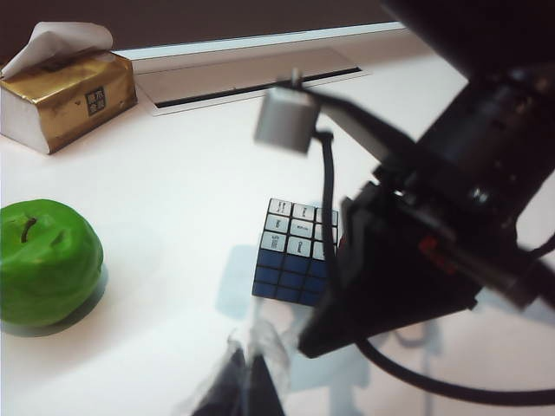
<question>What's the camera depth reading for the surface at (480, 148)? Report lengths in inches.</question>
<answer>Close to 6.5 inches.</answer>
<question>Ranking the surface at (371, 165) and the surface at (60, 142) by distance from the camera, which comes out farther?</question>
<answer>That's the surface at (371, 165).</answer>
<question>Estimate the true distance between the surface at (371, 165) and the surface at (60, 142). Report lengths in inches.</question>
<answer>Just about 13.4 inches.</answer>
